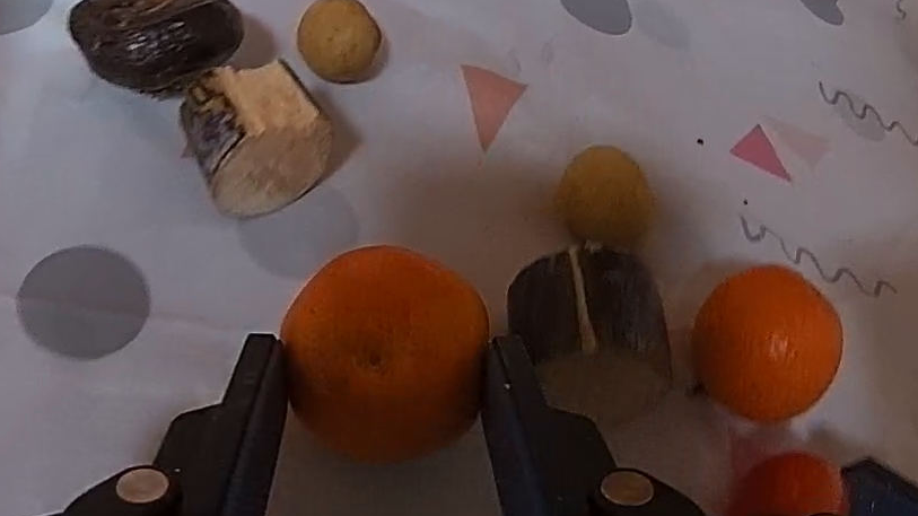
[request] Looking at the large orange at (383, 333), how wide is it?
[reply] 35 millimetres.
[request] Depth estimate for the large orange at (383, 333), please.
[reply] 116 millimetres.
